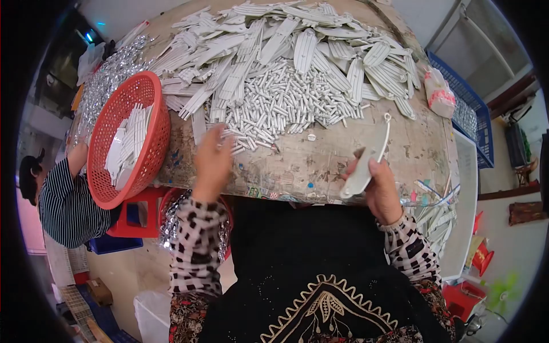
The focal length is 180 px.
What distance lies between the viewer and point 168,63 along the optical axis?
1.431 feet

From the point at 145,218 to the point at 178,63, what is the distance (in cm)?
136.8

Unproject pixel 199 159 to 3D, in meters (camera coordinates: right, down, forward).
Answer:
(-0.158, -0.025, 0.292)

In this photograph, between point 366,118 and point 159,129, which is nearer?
point 159,129

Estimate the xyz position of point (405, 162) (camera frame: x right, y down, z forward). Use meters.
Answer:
(0.303, -0.026, 0.375)

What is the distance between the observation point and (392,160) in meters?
0.38

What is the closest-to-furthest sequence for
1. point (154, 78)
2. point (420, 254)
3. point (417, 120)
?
point (420, 254) → point (154, 78) → point (417, 120)

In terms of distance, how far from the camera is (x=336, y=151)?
384 mm

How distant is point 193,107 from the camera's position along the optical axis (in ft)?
1.15

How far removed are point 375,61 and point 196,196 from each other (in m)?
0.54

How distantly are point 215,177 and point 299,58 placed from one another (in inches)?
13.53

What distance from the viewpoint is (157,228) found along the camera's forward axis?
2.704 ft

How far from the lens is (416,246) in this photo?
25.0cm

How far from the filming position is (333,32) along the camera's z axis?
13.84 inches

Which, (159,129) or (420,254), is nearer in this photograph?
(420,254)

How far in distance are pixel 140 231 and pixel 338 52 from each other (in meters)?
1.27

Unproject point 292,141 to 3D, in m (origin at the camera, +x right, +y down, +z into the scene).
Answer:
(0.014, -0.070, 0.394)

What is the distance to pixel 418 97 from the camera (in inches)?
16.44

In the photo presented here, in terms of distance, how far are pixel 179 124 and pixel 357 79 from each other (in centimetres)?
51.4

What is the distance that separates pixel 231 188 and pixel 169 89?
352mm

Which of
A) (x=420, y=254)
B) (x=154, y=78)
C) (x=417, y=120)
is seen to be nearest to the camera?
(x=420, y=254)

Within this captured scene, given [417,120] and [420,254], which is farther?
[417,120]

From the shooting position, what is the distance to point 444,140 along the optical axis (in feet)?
1.26
